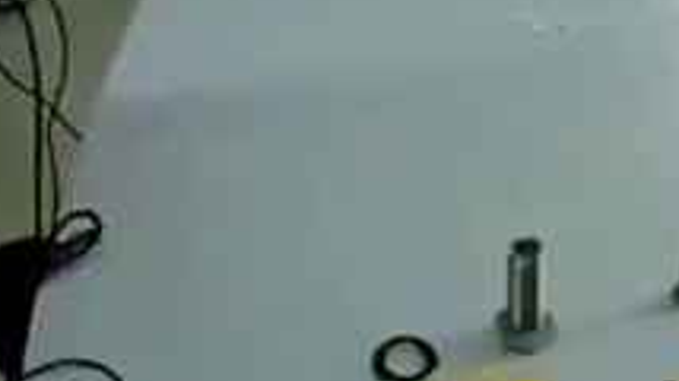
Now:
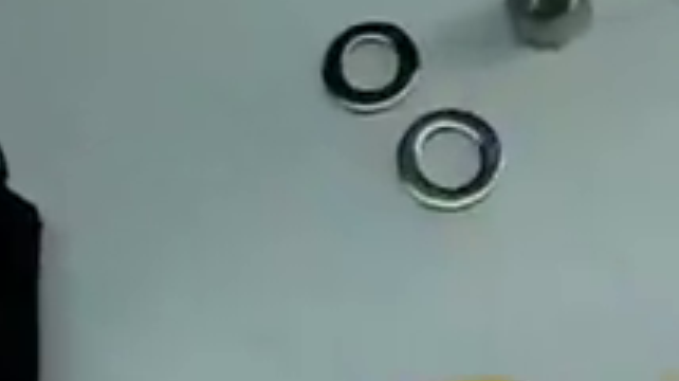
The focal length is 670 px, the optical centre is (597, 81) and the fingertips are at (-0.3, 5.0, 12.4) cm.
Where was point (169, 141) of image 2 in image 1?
out of view
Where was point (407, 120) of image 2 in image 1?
out of view
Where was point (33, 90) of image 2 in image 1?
[148, 346]
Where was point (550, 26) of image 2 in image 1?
[526, 338]
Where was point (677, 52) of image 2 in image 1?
[616, 351]
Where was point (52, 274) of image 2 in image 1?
out of view
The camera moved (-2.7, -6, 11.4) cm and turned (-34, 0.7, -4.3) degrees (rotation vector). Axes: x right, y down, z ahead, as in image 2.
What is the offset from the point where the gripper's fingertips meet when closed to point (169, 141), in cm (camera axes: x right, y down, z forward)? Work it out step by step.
Same point in image 1: out of view, so can't triangulate
Estimated depth ≈ 20.8 cm
Right of the camera ≈ -15.6 cm
Down from the camera ≈ 2.2 cm
Offset = (right, down, depth) - fingertips = (-15.6, 2.2, 20.8) - (-0.3, 5.0, 12.4) = (-15.3, -2.8, 8.4) cm
Would closing now pinch that exact spot? no
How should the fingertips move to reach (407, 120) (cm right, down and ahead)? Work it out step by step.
Same point in image 1: out of view, so can't triangulate
Estimated depth ≈ 22.8 cm
Right of the camera ≈ -6.7 cm
Down from the camera ≈ 1.3 cm
Offset = (right, down, depth) - fingertips = (-6.7, 1.3, 22.8) - (-0.3, 5.0, 12.4) = (-6.4, -3.7, 10.4) cm
Would closing now pinch that exact spot? no
